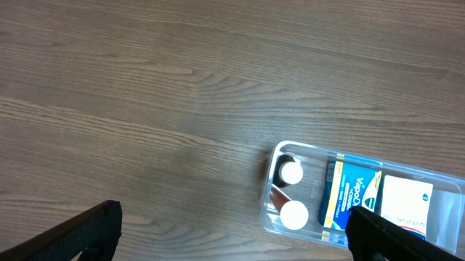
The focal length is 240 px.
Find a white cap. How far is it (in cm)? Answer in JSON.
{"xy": [294, 212], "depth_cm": 28.6}
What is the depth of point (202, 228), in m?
0.41
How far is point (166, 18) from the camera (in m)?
0.46
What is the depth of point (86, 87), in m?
0.43
